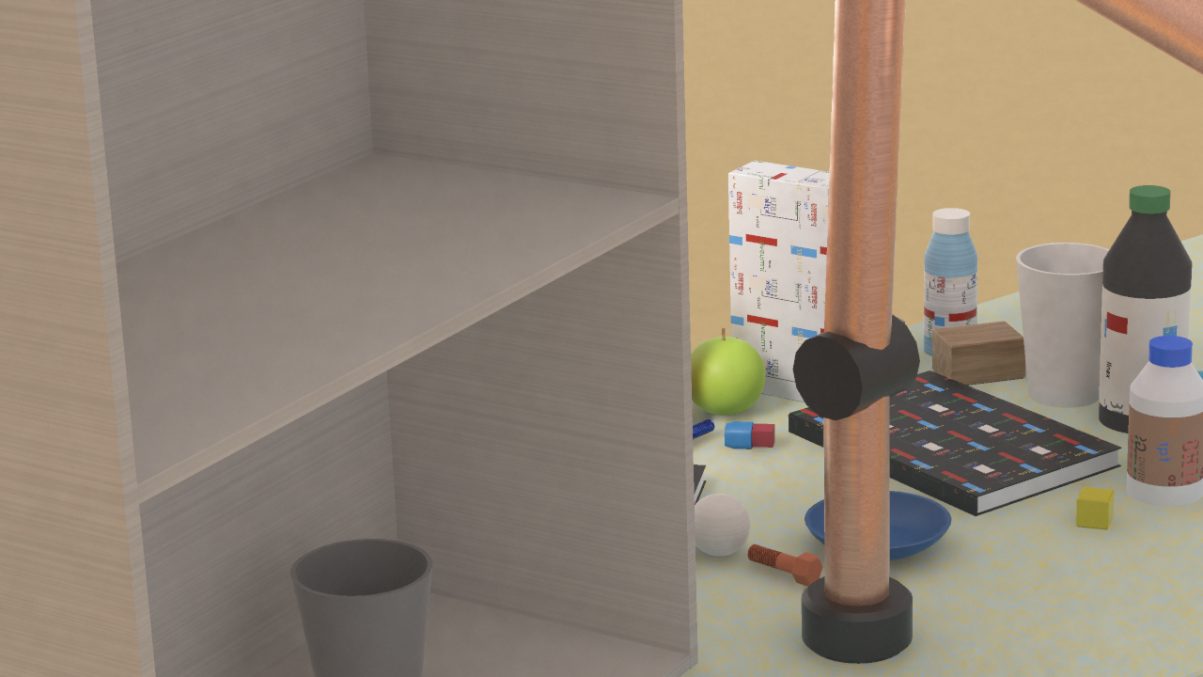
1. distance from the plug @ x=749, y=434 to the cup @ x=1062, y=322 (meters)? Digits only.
0.26
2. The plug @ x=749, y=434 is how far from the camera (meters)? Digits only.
2.10
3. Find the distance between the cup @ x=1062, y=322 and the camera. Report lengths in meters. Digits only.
2.14
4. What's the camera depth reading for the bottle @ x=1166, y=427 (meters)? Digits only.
1.96
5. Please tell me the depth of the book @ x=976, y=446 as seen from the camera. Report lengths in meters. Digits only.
2.06
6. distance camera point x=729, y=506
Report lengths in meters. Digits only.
1.91
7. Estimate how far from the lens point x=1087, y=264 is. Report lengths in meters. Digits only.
2.19
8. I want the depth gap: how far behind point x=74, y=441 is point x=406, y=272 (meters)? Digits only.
0.28
